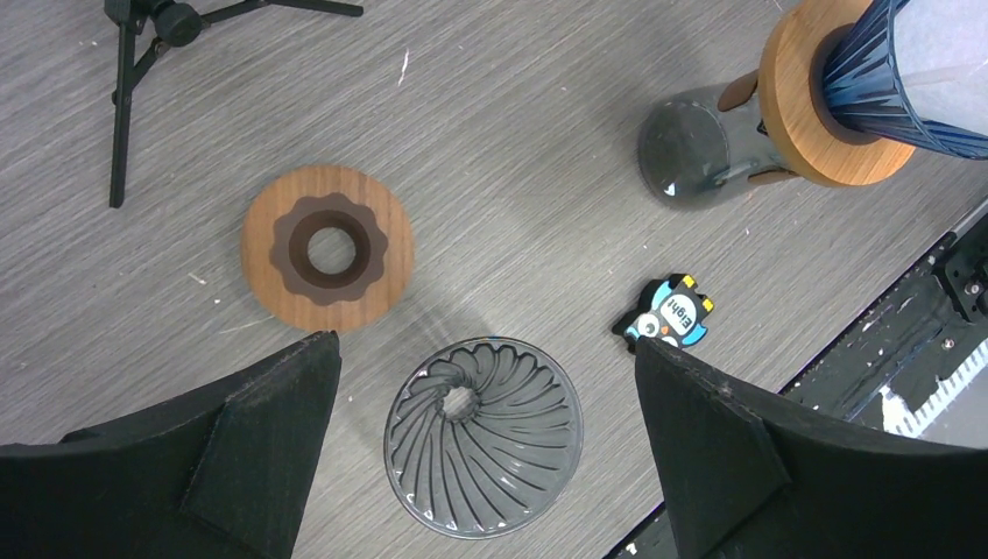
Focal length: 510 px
Operator: gap between jaw tips and the tripod? [inches] Round it.
Robot: 9 inches
